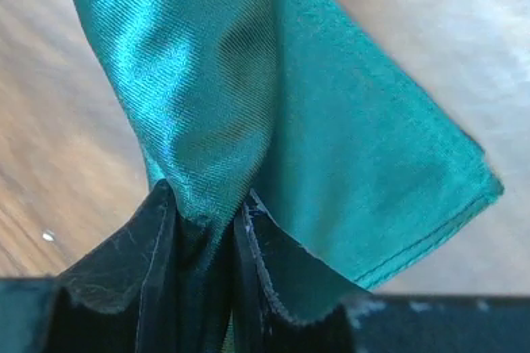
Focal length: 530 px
how much to nudge the hand left or right for the green cloth at (246, 79)
right: 1.0 centimeters
From this vantage point, how far off is the green cloth at (246, 79)?
(A) 19.9 centimeters
(B) 12.2 centimeters
(B)
